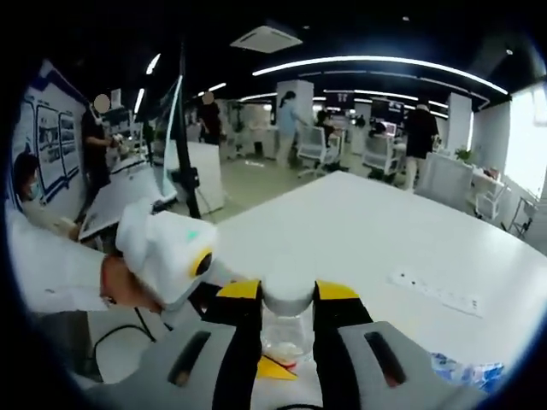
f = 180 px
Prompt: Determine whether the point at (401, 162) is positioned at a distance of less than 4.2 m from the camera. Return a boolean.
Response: true

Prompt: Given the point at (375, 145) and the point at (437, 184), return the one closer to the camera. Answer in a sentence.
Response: The point at (437, 184) is the nearer one.

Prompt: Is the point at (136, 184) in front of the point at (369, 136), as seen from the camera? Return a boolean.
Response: true

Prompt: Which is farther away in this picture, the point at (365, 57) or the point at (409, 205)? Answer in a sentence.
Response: My answer is the point at (365, 57).

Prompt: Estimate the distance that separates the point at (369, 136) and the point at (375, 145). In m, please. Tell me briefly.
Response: approx 0.16 m

